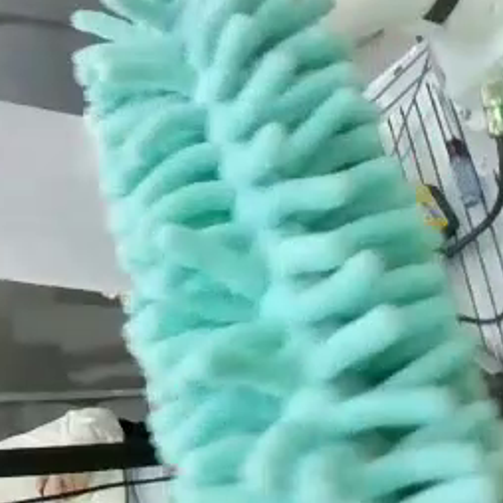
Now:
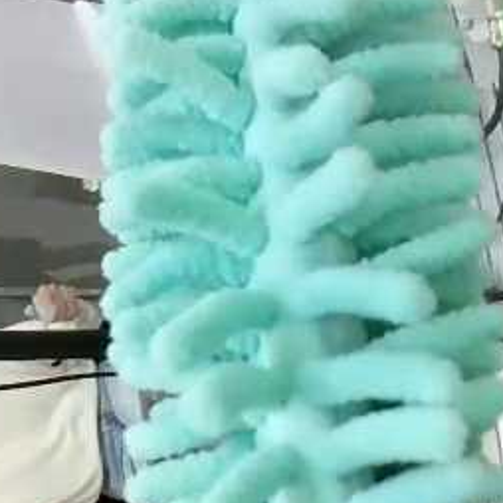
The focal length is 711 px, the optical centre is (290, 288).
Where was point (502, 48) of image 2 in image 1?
[499, 136]
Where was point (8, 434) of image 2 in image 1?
out of view
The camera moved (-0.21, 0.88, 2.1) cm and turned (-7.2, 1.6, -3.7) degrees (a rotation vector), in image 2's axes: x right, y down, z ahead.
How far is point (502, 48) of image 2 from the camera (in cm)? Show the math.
Same point in image 1: (499, 136)
Lens distortion: too large to triangulate
Estimated depth ≈ 68.8 cm
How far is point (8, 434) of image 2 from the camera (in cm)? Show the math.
Same point in image 1: out of view, so can't triangulate
Estimated depth ≈ 154.7 cm
